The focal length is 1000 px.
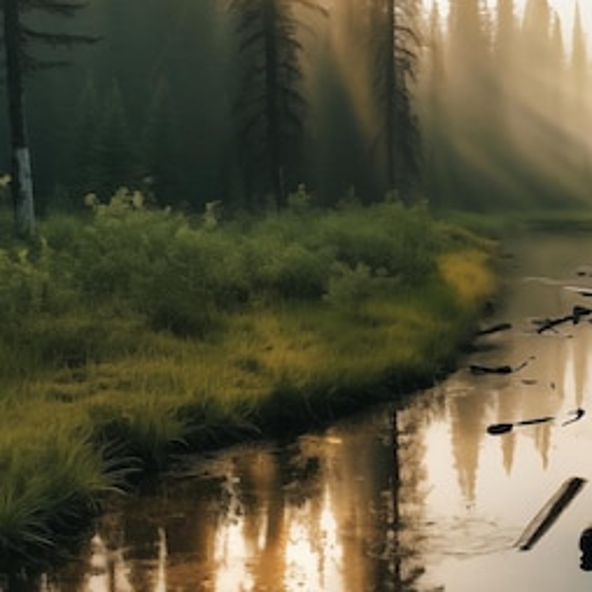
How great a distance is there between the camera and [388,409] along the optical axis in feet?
40.6

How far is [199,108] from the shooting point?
53341 mm

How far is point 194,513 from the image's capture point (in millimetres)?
8713

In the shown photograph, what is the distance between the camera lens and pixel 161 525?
8.44 m

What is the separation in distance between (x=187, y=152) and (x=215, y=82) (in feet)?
16.9

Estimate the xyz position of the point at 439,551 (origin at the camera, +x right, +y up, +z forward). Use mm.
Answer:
(1113, -1945, 7752)

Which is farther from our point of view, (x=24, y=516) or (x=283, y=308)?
(x=283, y=308)

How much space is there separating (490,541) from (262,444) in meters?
3.54

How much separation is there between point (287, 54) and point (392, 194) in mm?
5716

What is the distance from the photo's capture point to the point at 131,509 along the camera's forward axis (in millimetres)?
8874

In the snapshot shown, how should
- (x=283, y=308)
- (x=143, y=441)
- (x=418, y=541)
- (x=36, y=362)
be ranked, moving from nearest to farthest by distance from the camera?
(x=418, y=541) → (x=143, y=441) → (x=36, y=362) → (x=283, y=308)

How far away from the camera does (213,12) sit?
5577 centimetres

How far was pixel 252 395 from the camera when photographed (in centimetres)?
1139

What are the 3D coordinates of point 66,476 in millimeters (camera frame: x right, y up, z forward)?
(-1795, -1429, 8640)

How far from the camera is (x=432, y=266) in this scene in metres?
22.4

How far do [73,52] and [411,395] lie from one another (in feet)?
164

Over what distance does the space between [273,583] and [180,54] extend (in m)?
49.9

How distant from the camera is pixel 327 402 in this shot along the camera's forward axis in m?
12.0

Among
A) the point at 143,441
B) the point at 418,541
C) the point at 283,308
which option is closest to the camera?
the point at 418,541

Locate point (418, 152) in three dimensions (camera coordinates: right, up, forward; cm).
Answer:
(636, 746, 5126)

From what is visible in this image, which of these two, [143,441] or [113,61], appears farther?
[113,61]

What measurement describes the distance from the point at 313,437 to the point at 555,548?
3931mm

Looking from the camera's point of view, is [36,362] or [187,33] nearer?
[36,362]
